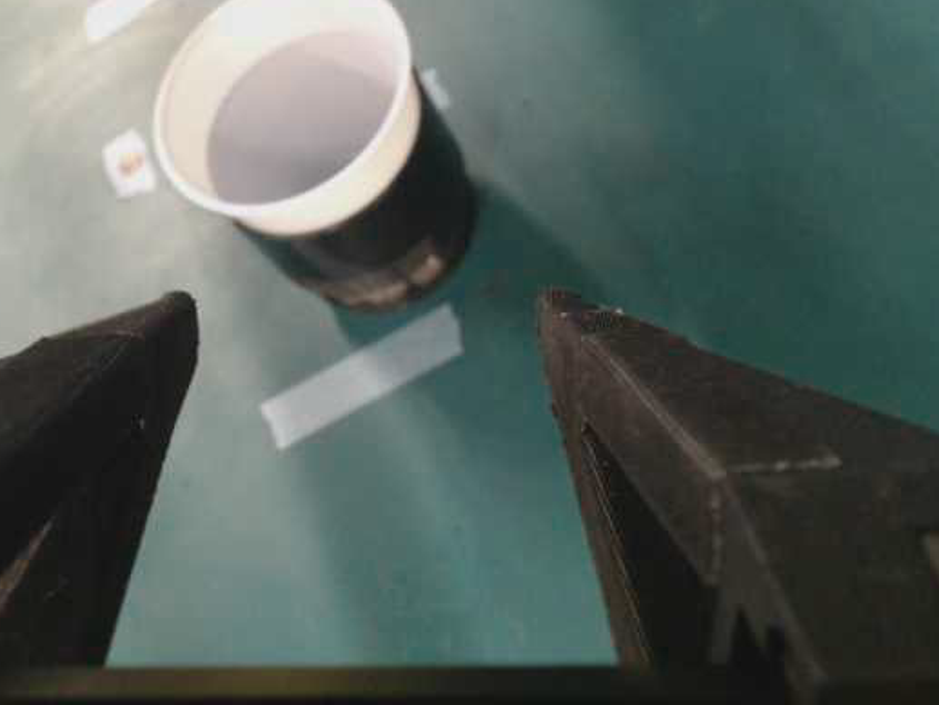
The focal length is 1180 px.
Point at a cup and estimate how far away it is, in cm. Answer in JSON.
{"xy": [298, 128], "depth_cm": 34.3}
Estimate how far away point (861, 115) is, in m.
0.349
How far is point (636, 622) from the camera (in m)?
0.117
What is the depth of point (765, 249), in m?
0.344
